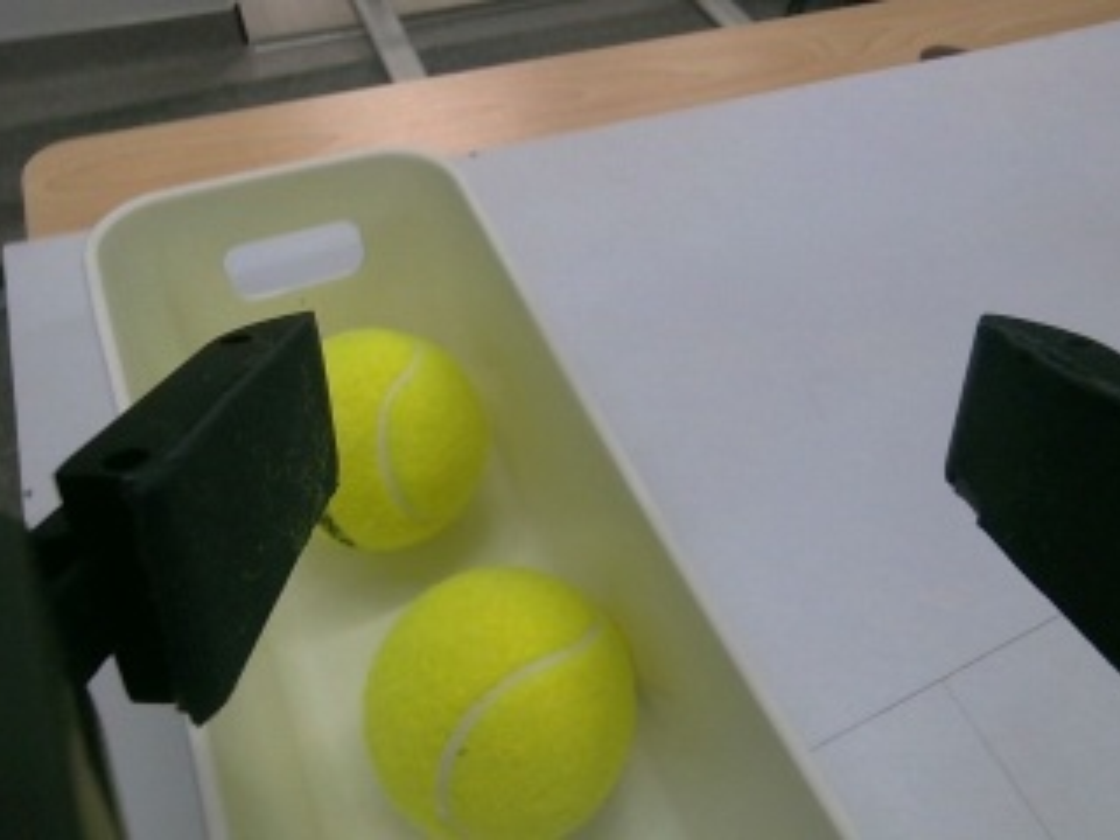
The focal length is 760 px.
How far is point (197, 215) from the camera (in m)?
0.209
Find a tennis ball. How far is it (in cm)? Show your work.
Pixel: (498, 691)
Opposite edges: (365, 703), (635, 703)
Span in pixels = 635 - 365 = 270 px
Real span ≈ 6.4 cm
Distance from the camera = focal length × real span / span in pixels = 760 × 6.4 / 270 = 18.0 cm
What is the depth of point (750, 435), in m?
0.289
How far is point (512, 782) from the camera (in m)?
0.166
